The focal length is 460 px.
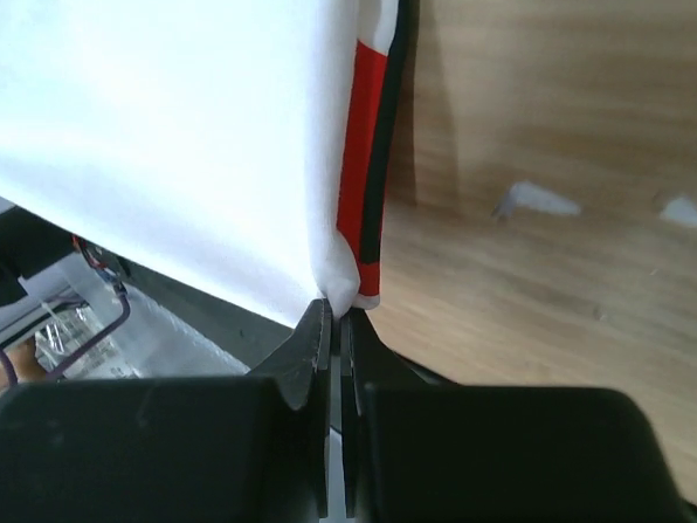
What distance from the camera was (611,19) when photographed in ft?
0.261

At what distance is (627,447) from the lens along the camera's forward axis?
0.104 ft

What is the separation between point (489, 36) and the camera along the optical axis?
0.095 metres

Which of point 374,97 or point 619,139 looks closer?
point 619,139

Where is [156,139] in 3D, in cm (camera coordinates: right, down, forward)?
(-7.3, -4.6, 17.3)

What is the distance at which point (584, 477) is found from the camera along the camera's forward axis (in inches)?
1.20

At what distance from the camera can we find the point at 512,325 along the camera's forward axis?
143mm

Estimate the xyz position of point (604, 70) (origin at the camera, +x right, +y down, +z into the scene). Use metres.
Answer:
(0.048, -0.036, 0.085)

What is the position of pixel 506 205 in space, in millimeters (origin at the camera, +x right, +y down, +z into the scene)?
(41, -14, 117)

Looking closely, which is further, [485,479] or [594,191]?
[594,191]

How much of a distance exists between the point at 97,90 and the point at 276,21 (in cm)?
10.3

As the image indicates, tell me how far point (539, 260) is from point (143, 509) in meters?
0.113

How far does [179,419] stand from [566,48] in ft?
0.304

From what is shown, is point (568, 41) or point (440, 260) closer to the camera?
point (568, 41)

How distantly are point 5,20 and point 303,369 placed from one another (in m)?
0.220

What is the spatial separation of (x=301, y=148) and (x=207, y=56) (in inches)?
1.69

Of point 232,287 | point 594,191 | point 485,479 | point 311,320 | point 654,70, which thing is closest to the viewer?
point 485,479

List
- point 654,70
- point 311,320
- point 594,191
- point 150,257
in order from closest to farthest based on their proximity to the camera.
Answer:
point 654,70 → point 594,191 → point 311,320 → point 150,257

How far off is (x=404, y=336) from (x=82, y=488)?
16.4cm

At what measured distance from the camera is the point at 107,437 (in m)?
0.032

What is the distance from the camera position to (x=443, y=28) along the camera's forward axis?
100 mm

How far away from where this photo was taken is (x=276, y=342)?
279 millimetres

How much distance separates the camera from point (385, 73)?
110 mm
